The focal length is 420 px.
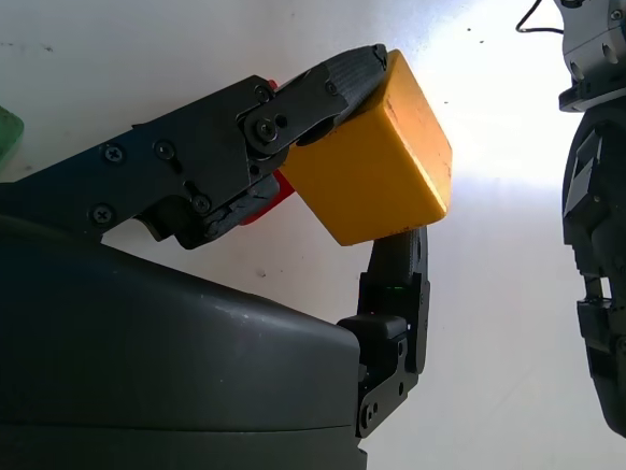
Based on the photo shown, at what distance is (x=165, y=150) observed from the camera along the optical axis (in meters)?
0.080

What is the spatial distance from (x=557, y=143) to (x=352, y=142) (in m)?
0.391

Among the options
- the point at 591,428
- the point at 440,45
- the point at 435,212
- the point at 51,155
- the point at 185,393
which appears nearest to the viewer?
the point at 185,393

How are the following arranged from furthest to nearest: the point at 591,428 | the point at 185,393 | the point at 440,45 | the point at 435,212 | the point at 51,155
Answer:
1. the point at 591,428
2. the point at 440,45
3. the point at 51,155
4. the point at 435,212
5. the point at 185,393

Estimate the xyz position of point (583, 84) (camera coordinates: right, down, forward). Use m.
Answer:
(0.161, -0.089, 0.243)

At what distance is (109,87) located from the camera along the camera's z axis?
0.626ft

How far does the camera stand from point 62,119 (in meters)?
0.182

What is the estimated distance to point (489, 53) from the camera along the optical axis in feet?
1.139

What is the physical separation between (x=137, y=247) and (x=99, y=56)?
0.088 meters

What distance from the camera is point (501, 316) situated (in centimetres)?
39.7

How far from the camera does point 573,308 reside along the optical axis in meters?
0.488

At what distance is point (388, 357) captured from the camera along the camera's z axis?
4.65 inches

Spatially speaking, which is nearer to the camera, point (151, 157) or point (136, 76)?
point (151, 157)

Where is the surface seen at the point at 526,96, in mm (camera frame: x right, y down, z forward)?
(199, -129, 385)

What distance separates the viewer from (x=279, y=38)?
23.6cm

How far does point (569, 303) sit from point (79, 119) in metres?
0.514

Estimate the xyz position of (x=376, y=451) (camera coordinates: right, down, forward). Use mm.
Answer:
(48, 161, 314)

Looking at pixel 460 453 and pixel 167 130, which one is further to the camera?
pixel 460 453

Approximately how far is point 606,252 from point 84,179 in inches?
9.18

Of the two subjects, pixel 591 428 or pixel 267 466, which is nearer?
pixel 267 466

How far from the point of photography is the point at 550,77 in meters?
0.407

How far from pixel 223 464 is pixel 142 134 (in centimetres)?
5.7

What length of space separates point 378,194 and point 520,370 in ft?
1.259
